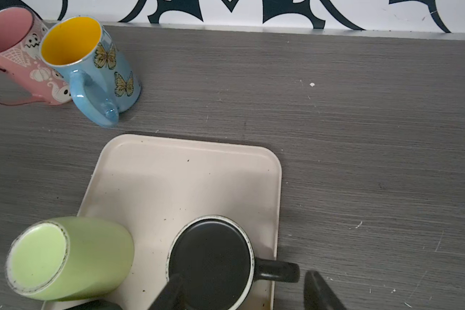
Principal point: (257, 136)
How would the fingertips need to move, in cm along the camera axes x right, y down, z forward, to reach the handle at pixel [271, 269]? Give x, y, z.

2.5, 5.8, 12.8

